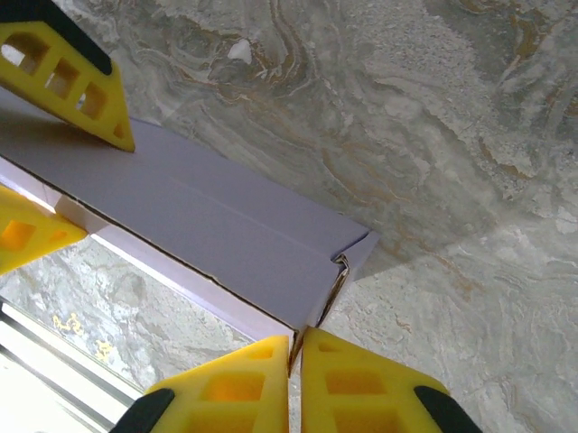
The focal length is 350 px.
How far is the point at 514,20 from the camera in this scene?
0.741ft

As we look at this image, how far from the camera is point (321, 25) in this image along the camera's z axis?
26.1 cm

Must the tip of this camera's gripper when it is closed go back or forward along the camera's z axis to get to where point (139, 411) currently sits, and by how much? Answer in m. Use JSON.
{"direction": "back", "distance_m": 0.035}

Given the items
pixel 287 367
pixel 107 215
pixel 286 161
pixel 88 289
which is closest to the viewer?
pixel 287 367

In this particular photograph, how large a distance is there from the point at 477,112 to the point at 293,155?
127 mm

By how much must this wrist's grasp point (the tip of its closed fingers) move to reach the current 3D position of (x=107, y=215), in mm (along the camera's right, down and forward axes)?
(-55, -36, 9)

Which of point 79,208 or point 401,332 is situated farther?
point 401,332

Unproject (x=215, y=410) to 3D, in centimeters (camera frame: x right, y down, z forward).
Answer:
(-1.3, 3.3, 5.9)

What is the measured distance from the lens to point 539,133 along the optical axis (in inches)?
8.68

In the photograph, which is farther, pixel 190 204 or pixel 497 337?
pixel 497 337

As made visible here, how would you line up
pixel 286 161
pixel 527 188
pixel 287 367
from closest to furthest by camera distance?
pixel 287 367
pixel 527 188
pixel 286 161

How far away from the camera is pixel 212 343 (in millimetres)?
280

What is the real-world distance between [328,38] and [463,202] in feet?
0.50

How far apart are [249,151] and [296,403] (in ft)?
0.70

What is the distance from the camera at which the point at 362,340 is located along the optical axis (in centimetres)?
24.8

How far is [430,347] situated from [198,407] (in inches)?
8.45

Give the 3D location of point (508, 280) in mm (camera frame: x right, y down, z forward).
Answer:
(139, 40, 223)

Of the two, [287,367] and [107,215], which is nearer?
[287,367]

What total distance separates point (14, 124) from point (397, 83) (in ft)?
0.72

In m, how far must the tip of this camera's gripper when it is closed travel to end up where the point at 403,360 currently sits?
0.18

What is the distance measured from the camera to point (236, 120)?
279 mm

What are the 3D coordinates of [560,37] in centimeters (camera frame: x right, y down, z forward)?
(16.9, -11.2, 21.9)

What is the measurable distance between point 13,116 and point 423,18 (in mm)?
246

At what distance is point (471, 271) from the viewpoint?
0.752 ft

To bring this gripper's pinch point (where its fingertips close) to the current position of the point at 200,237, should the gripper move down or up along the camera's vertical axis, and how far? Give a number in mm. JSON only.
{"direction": "up", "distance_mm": 29}

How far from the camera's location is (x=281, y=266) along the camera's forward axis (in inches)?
3.94

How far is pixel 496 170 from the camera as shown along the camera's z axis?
22.7 cm
